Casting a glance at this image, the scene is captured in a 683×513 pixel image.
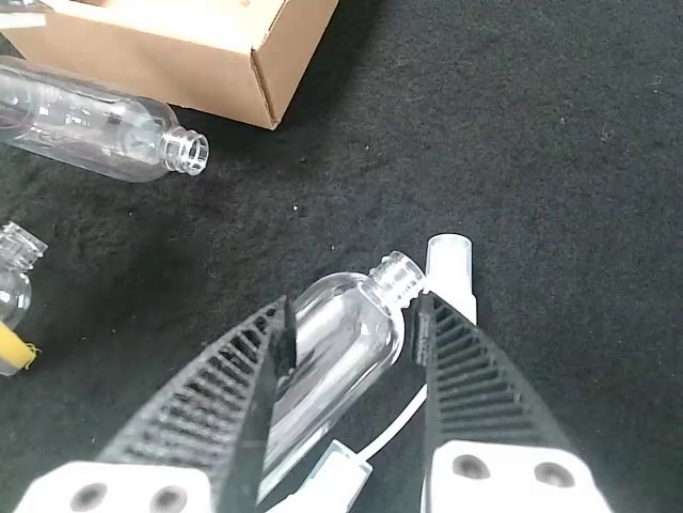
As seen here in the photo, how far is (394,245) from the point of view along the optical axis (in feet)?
0.659

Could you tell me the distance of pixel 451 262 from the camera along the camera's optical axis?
0.188 m

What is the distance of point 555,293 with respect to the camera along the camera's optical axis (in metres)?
0.188

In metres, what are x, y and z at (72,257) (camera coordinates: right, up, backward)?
(-0.122, 0.000, -0.212)

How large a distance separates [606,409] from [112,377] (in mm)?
186

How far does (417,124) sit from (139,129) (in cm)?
12.0

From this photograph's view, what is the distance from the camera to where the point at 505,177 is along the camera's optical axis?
20.7 cm

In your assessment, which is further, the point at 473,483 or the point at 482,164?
the point at 482,164

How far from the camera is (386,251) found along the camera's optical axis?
20.0cm

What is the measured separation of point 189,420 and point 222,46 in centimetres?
14.4

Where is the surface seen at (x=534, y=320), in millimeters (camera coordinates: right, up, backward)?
(70, -24, -185)

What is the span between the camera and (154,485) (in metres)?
0.074

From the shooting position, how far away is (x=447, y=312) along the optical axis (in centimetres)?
12.7

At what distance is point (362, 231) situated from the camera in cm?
20.4

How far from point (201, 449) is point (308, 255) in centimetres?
12.1

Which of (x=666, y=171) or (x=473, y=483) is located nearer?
(x=473, y=483)

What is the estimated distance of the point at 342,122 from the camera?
0.225 meters

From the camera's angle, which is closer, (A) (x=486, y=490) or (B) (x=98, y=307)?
(A) (x=486, y=490)

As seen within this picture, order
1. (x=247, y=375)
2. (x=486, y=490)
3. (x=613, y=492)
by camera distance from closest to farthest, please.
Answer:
(x=486, y=490), (x=247, y=375), (x=613, y=492)

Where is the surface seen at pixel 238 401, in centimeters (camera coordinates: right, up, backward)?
(-2.3, -2.9, -9.8)

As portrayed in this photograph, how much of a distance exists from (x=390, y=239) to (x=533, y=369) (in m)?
0.074

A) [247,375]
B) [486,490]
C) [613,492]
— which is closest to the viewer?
[486,490]

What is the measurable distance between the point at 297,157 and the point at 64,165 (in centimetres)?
11.3
